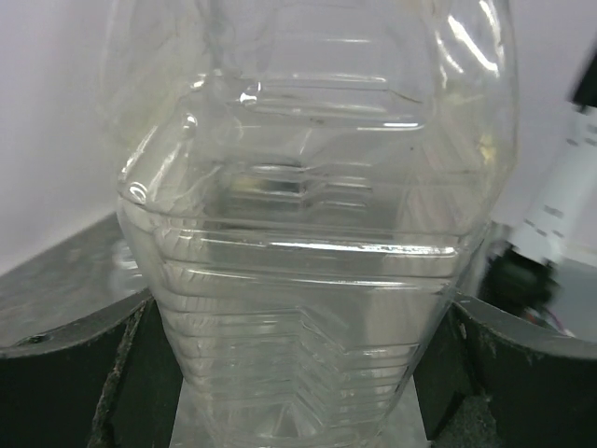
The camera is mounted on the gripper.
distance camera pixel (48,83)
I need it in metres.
About 0.614 metres
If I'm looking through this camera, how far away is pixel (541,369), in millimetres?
About 61 millimetres
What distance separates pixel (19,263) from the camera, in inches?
About 25.1 inches
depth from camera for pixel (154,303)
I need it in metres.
About 0.106 metres
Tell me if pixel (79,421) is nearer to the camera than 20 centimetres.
Yes
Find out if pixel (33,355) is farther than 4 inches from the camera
No
